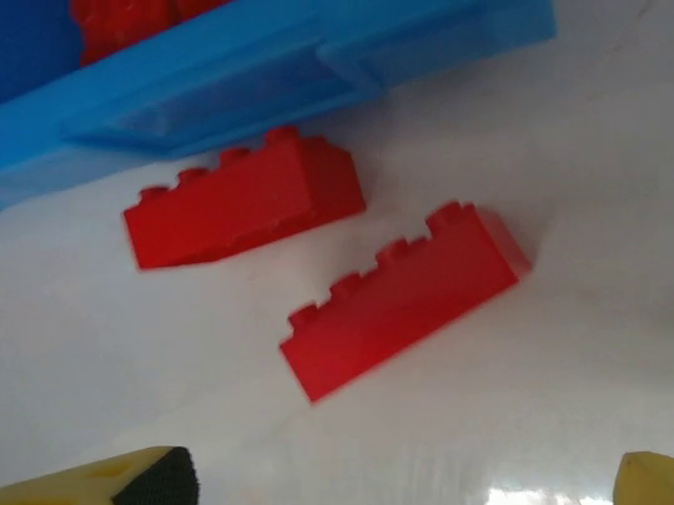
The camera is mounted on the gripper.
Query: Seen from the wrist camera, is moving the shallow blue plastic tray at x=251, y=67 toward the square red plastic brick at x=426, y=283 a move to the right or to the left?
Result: right
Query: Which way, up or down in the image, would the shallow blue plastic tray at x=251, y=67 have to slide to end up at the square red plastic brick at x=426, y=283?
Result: down
